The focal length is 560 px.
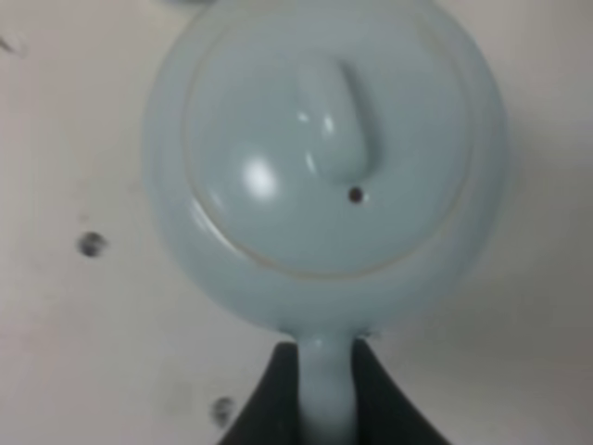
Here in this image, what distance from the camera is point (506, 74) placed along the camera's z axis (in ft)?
0.796

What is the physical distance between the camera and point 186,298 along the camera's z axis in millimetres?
223

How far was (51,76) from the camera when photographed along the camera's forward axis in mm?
212

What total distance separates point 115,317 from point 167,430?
0.161ft

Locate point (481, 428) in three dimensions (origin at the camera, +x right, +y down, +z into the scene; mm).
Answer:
(78, 88, 244)

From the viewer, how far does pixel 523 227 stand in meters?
0.247

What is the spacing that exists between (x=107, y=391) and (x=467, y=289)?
152 mm

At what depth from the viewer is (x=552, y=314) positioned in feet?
0.819

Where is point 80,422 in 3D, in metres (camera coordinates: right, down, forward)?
(-0.084, 0.076, 0.219)

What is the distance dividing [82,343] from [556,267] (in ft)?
0.657

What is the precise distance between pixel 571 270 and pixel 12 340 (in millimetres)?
232

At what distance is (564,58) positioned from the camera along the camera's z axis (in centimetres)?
24.7

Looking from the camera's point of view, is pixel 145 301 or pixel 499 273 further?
pixel 499 273

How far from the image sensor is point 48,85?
21.2 cm

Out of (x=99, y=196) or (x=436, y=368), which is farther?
(x=436, y=368)

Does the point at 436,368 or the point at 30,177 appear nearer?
the point at 30,177

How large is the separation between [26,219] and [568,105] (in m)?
0.227

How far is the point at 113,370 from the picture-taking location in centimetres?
22.0

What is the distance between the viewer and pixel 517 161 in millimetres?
245

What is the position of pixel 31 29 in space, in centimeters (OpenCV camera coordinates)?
(-9.8, -7.2, 21.0)
